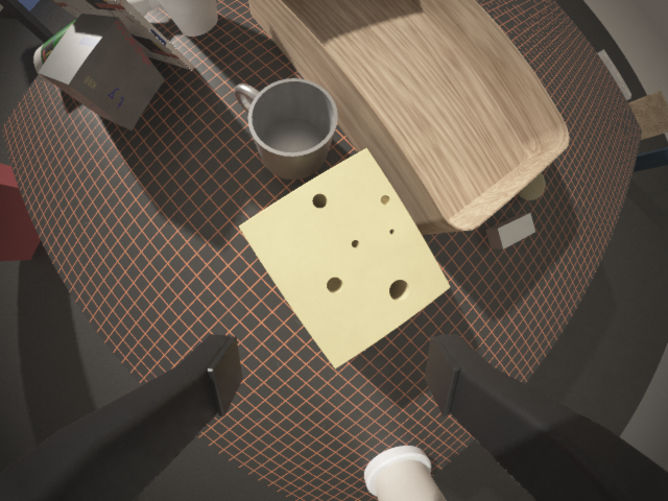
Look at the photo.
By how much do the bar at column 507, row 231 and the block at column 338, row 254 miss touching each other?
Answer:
10.7 centimetres.
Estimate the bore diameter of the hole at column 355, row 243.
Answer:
0.6 centimetres.
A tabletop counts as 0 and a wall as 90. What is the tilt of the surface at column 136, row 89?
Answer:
90°.
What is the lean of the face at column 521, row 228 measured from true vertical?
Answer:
90°.
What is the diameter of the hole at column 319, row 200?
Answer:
1.1 centimetres.
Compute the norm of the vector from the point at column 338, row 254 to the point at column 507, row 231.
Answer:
21.3 centimetres.
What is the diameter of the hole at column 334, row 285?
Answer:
1.3 centimetres.
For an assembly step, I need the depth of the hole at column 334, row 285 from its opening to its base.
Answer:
1.6 centimetres.
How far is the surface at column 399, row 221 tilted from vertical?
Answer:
90°.
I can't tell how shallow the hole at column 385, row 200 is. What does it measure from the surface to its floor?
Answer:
0.4 centimetres.
